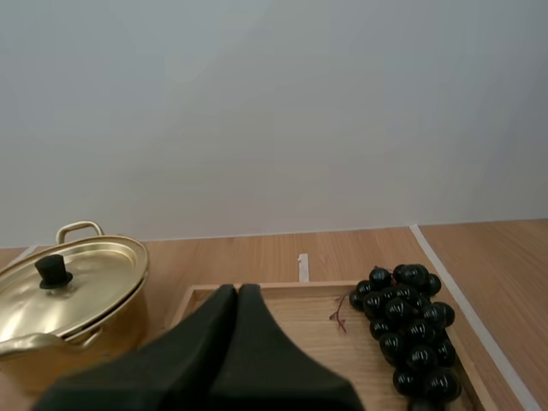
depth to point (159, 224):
52.1 cm.
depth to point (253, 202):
49.2 cm.
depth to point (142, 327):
34.4 cm.
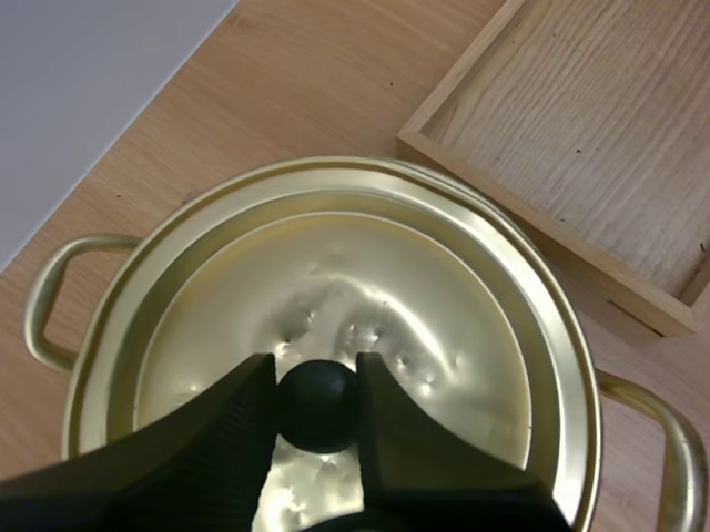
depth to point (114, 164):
25.8 cm.
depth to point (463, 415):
13.5 cm.
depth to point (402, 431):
7.4 cm.
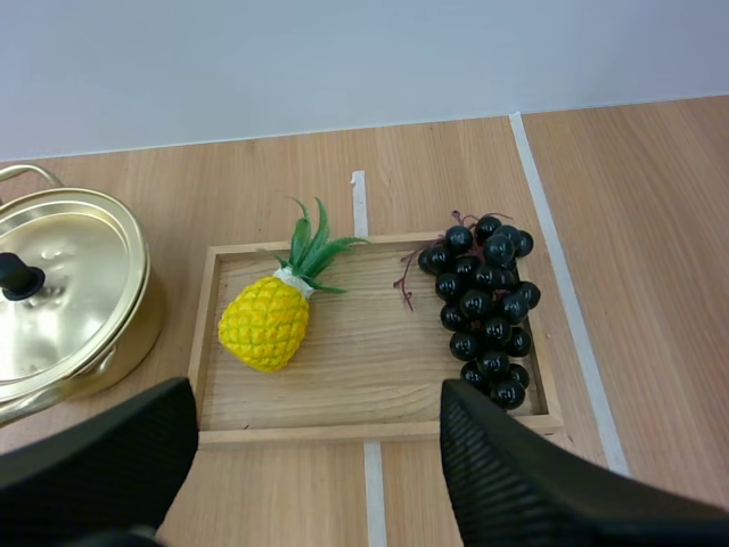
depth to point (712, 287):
34.7 cm.
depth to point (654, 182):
39.8 cm.
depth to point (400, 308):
35.3 cm.
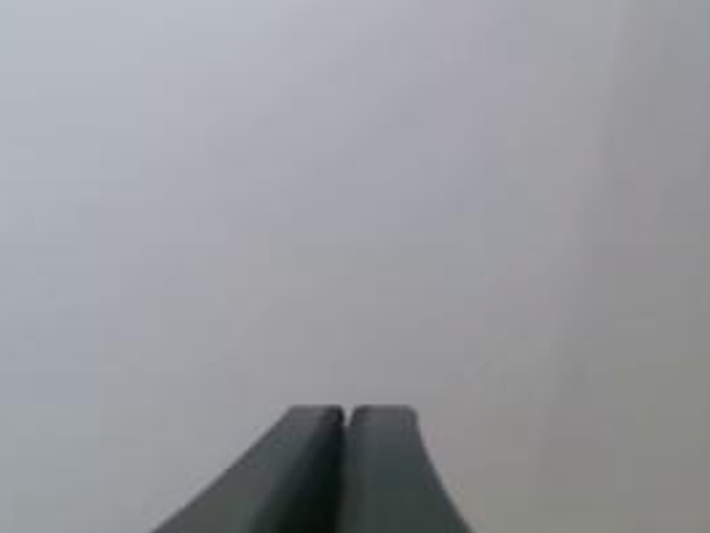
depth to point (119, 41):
61.0 cm.
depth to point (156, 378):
62.4 cm.
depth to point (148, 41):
61.3 cm.
